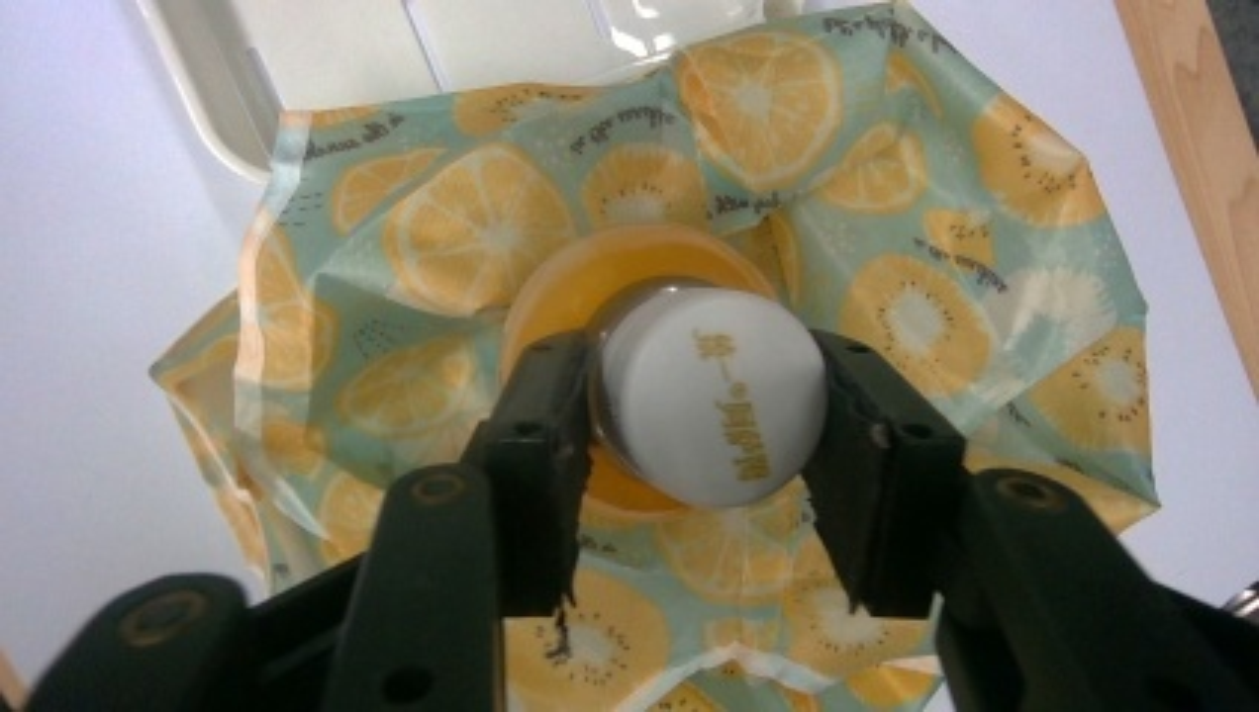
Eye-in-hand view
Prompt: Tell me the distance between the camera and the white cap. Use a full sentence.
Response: The depth of the white cap is 0.089 meters.

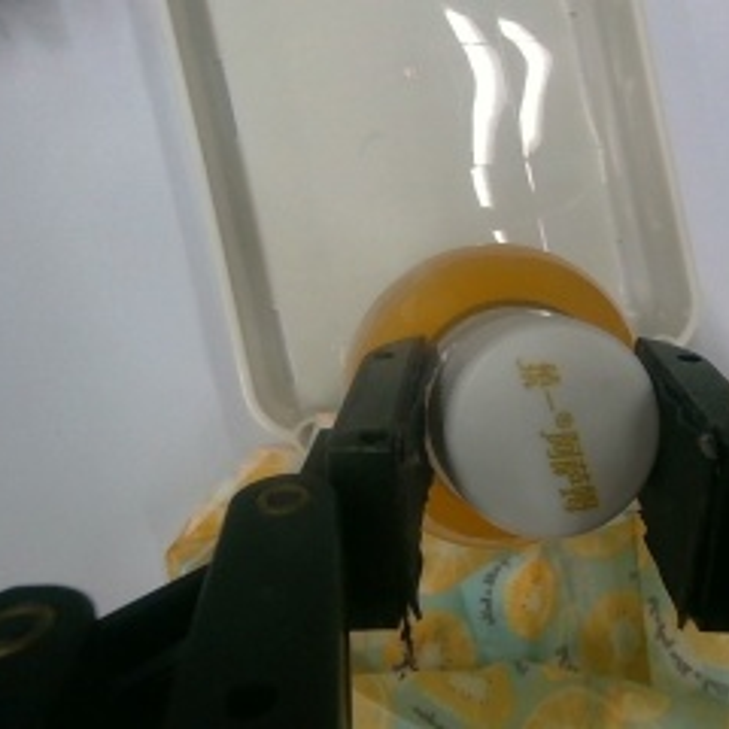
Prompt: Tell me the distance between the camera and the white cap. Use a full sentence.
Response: The depth of the white cap is 0.090 meters.

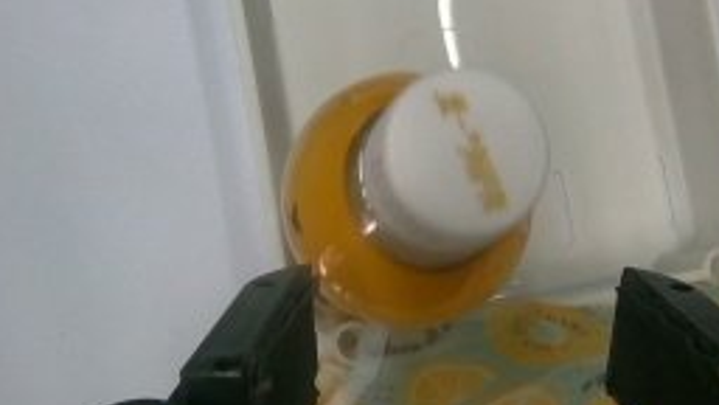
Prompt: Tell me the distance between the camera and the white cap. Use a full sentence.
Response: The depth of the white cap is 0.099 meters.

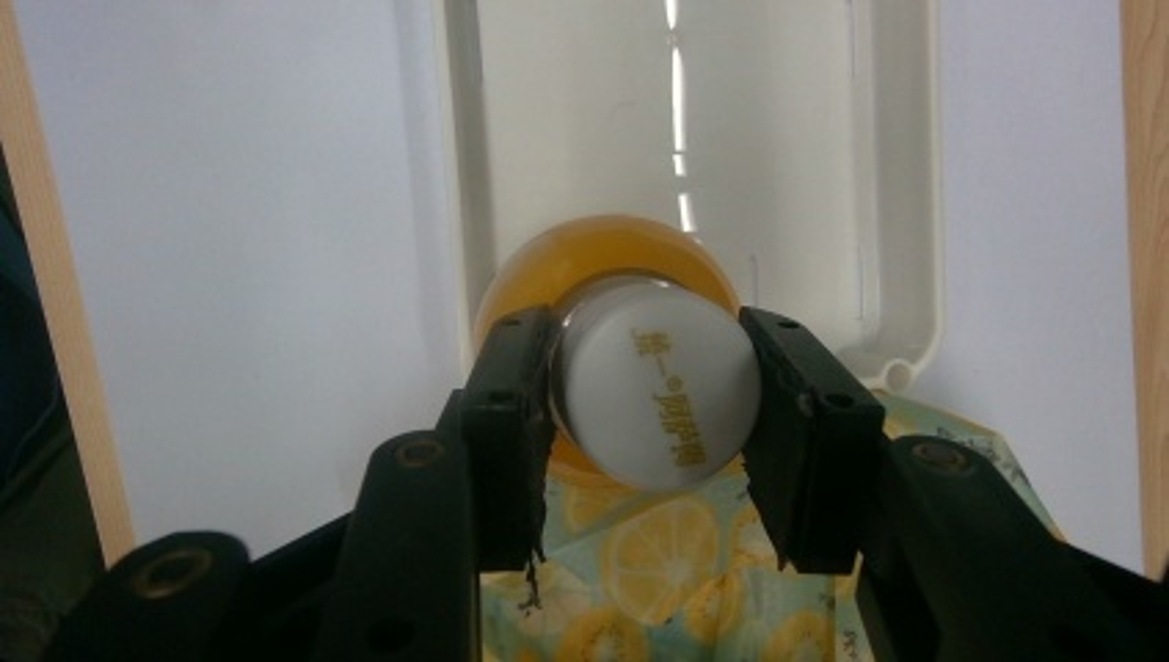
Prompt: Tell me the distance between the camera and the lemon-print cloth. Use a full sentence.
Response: The depth of the lemon-print cloth is 0.195 meters.

